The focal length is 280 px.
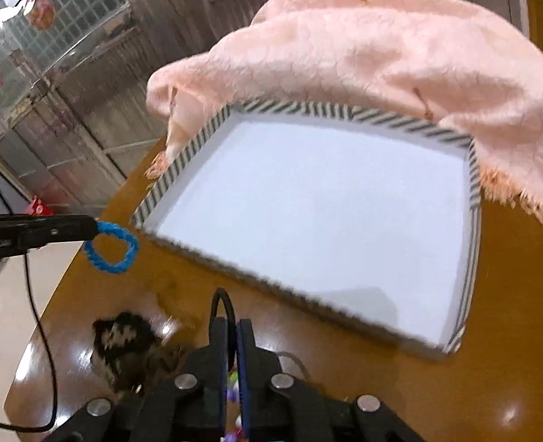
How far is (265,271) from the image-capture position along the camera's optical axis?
0.793ft

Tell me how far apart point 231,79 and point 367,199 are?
24.2 cm

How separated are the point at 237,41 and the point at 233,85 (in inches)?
2.91

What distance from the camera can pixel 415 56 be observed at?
27.6 cm

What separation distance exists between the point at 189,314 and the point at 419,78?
0.364 meters

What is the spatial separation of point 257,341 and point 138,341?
11.2 cm

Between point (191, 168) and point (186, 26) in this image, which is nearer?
point (191, 168)

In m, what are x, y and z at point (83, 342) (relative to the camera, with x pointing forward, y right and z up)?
(0.238, -0.210, -0.135)

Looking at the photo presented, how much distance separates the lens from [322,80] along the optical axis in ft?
0.990

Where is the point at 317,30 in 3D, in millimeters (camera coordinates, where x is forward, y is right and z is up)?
(333, 78, 279)

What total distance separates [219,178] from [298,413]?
30.3 cm

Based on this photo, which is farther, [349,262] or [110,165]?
[110,165]

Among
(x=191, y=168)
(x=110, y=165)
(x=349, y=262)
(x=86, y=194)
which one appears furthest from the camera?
(x=86, y=194)

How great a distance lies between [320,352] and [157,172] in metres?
0.346

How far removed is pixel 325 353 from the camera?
0.615 feet

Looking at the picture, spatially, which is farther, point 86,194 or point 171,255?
point 86,194

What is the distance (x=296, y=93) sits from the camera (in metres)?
0.334

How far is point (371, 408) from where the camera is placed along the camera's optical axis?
0.062 m

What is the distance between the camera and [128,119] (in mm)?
922

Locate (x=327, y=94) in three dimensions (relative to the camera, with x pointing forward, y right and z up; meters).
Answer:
(0.317, 0.074, 0.158)

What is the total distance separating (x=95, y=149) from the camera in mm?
1125

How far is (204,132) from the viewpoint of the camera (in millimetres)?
355

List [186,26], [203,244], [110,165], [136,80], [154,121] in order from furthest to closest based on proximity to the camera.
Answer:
1. [110,165]
2. [154,121]
3. [136,80]
4. [186,26]
5. [203,244]
